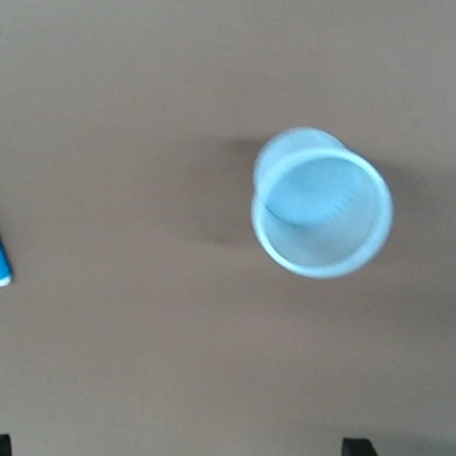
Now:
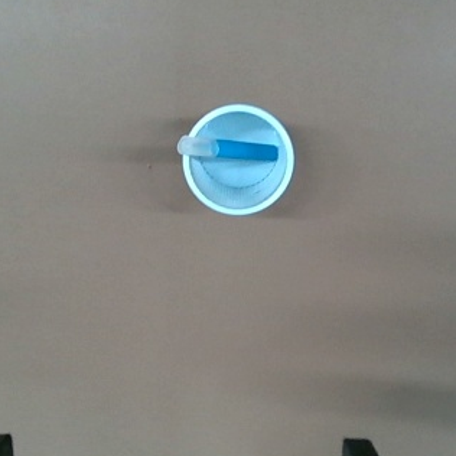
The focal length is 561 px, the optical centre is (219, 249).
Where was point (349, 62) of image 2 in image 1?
[449, 92]
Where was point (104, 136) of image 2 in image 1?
[147, 150]
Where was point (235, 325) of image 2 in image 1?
[274, 371]
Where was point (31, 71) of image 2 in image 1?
[63, 64]
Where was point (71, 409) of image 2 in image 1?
[78, 445]
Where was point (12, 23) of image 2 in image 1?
[45, 3]
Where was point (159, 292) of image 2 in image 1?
[192, 330]
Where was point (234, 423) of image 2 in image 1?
out of view
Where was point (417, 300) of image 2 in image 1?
out of view
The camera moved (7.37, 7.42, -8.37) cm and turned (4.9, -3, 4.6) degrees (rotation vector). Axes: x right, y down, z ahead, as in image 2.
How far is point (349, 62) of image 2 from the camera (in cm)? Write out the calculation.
Same point in image 1: (449, 92)
Lens distortion: small
Corrected for the turn = (449, 92) rotated by (-4.9, 3, -4.6) degrees = (467, 121)
Disparity in x = 467 - 349 = 118 px
Pixels from centre = 467 - 219 = 248 px
Depth = (focal length * move right - pixels from centre * move ahead) / disparity = (561 * 7.37 - 248 * (-8.37)) / 118 = (4134.57 - (-2075.76)) / 118 = 6210.33 / 118 = 52.6 cm
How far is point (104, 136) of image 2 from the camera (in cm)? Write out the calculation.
Same point in image 1: (147, 150)
Lens distortion: small
Corrected for the turn = (147, 150) rotated by (-4.9, 3, -4.6) degrees = (172, 204)
Disparity in x = 172 - 104 = 68 px
Pixels from centre = 172 - 219 = -47 px
Depth = (focal length * move right - pixels from centre * move ahead) / disparity = (561 * 7.37 - (-47) * (-8.37)) / 68 = (4134.57 - 393.39) / 68 = 3741.18 / 68 = 55.0 cm
